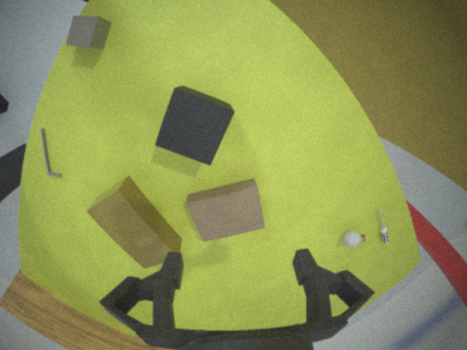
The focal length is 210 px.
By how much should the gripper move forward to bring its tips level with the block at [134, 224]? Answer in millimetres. ~87 millimetres
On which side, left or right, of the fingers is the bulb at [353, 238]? right
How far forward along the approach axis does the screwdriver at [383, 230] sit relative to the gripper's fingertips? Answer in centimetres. ~12.6 centimetres
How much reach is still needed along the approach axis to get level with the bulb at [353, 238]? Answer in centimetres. ~11.0 centimetres
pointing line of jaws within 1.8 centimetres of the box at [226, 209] nope
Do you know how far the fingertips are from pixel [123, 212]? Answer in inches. ~6.0 inches
